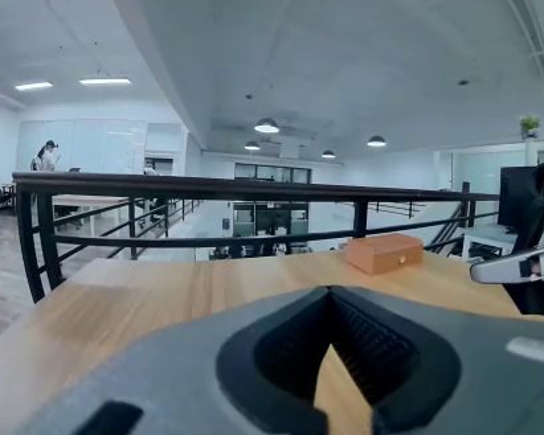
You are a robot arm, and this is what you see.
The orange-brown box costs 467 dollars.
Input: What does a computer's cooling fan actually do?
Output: It moves air through the computer to carry heat away from its parts.
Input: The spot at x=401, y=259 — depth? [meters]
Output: 0.55 meters
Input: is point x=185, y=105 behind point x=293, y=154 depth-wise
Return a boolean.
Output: false
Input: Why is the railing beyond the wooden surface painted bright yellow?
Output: The railing isn't yellow; it's black or very dark.
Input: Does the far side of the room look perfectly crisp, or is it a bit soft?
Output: It looks a bit soft, with fine details in the distance blurred.
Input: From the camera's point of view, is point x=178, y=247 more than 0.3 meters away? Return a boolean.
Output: true
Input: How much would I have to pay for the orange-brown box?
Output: You would have to pay 467 dollars.
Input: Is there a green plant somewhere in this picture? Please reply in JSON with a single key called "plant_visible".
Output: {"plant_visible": true}
